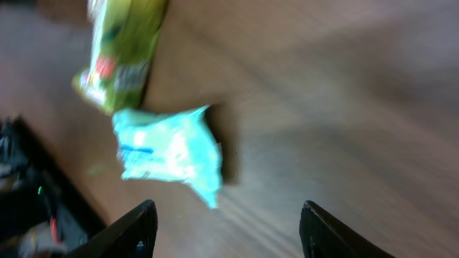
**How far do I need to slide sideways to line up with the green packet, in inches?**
3.9 left

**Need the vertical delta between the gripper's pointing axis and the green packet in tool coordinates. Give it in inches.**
1.0 up

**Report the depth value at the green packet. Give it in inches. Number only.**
7.6

